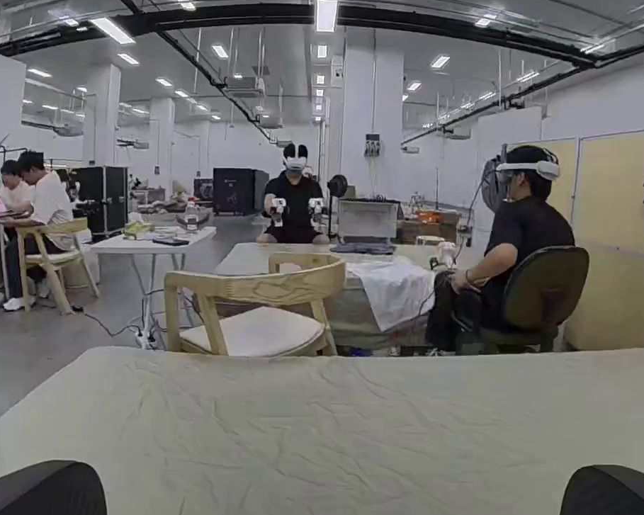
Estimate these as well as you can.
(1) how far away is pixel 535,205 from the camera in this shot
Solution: 61.3 in
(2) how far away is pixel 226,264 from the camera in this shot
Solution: 89.0 in
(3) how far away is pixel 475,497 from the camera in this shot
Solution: 21.3 in
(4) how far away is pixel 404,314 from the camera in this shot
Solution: 82.2 in
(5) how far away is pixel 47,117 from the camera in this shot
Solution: 280.7 in
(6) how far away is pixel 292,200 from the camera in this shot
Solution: 126.6 in
